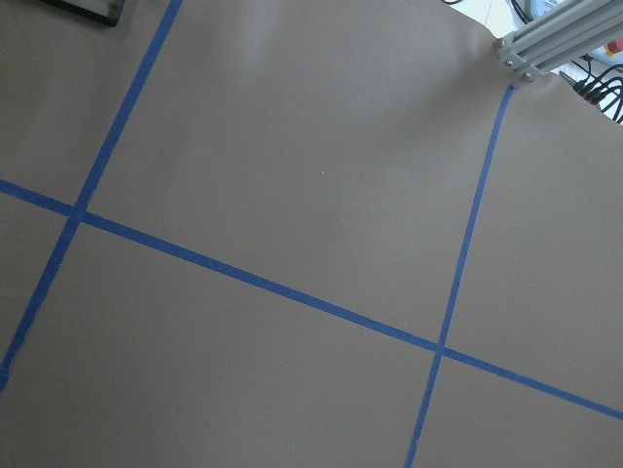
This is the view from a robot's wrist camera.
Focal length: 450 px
Q1. Could you estimate how far the surface at column 553, row 32 is from the camera? Tell me briefly.
A1. It's roughly 0.516 m from the lens.

Q2. Could you estimate how far the surface at column 490, row 347 is from the camera? Tell me briefly.
A2. It's roughly 0.545 m from the lens.

Q3. Could you estimate how far the surface at column 113, row 253 is from the camera? Tell me briefly.
A3. It's roughly 0.401 m from the lens.

Q4. Could you estimate how far the surface at column 120, row 189 is from the camera? Tell me briefly.
A4. It's roughly 0.407 m from the lens.

